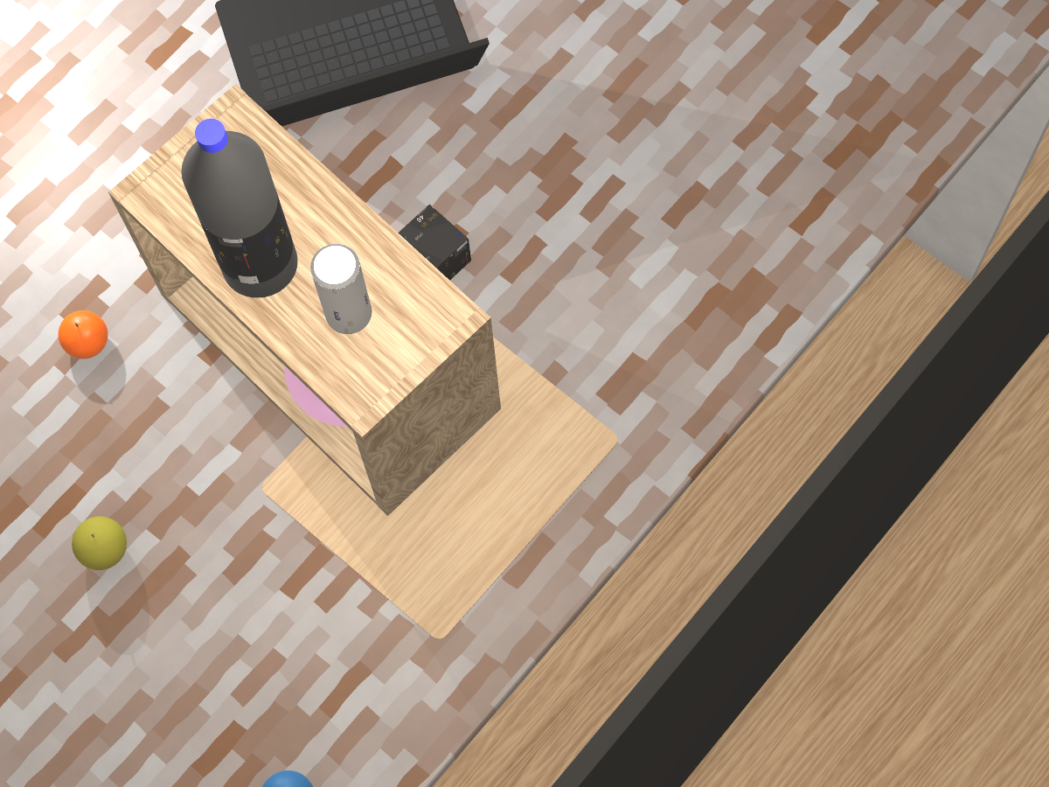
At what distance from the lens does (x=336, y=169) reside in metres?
2.523

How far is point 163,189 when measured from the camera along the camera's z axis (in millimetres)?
2181

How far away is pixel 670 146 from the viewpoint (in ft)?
8.275

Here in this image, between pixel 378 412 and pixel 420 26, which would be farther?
pixel 420 26

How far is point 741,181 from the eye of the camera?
8.205 ft

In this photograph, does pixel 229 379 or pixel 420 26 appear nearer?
pixel 229 379

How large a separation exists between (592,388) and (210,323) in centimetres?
50.4

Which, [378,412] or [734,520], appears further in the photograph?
[734,520]

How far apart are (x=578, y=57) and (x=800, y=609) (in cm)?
85.9

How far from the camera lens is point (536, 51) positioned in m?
2.580

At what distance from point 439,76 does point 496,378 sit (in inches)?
19.73

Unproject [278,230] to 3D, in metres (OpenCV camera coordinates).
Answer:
(-0.267, -0.177, 2.025)

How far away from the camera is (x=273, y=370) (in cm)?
240.1

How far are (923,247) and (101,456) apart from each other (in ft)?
5.592

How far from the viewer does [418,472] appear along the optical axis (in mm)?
2315

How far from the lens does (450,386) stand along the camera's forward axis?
85.60 inches

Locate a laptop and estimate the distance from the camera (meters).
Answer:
[341, 50], 2.573 meters

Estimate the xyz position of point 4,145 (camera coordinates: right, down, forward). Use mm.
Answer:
(-710, -338, 2549)

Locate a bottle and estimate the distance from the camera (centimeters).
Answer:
(239, 210), 192.5 centimeters
